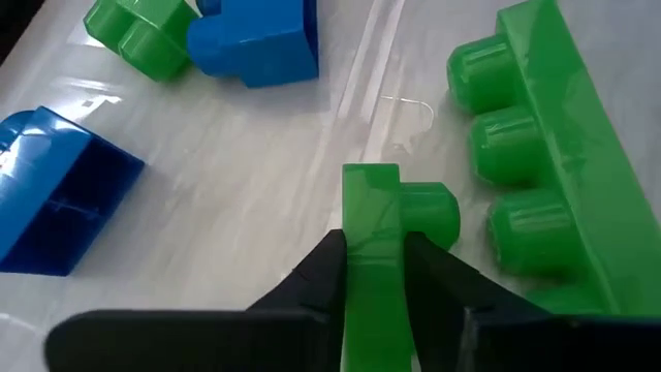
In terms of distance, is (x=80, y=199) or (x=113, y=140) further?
(x=113, y=140)

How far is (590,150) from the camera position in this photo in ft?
0.313

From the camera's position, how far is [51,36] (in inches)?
7.94

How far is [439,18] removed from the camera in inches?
6.15

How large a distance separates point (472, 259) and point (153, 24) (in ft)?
0.561

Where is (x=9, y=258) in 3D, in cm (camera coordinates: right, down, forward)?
(-12.8, 2.8, 13.1)

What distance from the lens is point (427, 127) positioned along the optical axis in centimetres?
14.1

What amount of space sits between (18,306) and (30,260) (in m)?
0.033

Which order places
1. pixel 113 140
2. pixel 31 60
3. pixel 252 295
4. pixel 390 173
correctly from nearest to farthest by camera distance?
pixel 390 173, pixel 252 295, pixel 113 140, pixel 31 60

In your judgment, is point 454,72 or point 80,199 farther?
point 80,199

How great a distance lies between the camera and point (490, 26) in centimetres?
15.0

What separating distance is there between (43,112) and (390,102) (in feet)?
0.493

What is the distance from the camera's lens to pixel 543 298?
0.321 feet

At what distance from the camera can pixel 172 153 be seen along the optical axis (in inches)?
6.35

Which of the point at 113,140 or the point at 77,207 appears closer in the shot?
the point at 77,207

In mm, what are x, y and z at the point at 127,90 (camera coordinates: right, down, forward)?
(-111, -53, 179)

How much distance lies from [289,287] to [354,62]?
0.400ft

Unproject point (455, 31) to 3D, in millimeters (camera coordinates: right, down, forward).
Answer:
(56, -72, 152)

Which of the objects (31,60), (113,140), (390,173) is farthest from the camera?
(31,60)

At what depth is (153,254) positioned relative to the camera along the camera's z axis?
0.148m

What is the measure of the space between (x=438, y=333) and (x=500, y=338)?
25 millimetres

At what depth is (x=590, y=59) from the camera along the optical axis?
0.449 ft

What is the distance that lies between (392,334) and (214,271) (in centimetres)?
8.1
